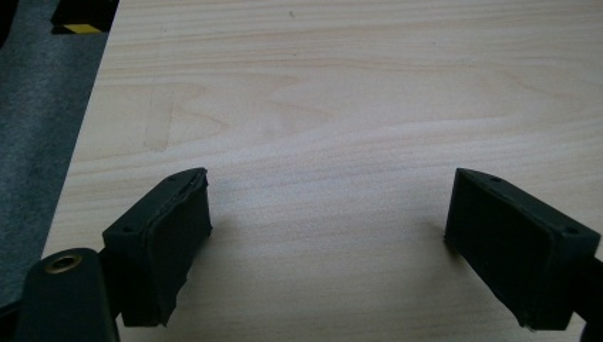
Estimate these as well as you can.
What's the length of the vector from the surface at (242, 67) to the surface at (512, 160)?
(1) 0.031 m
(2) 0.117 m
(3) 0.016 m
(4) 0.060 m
2
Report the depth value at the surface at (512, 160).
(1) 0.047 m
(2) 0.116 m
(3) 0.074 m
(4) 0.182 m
2
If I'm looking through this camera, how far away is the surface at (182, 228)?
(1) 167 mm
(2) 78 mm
2
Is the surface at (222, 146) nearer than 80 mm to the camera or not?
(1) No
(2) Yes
1
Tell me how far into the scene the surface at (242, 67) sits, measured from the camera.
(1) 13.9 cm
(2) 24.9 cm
1
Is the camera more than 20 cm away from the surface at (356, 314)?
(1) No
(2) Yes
1
